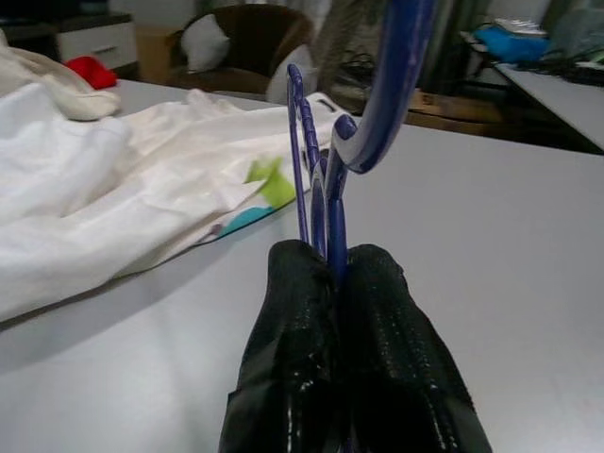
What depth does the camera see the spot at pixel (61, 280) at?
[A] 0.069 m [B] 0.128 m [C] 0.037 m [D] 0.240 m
D
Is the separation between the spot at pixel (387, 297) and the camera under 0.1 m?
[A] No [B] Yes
B
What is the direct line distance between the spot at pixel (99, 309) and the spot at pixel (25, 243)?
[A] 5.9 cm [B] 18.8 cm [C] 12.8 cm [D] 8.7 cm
A
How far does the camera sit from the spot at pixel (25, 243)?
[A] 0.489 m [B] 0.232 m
B
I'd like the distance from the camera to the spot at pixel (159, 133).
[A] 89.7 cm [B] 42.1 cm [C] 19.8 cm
B
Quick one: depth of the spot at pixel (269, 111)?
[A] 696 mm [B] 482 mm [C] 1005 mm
B
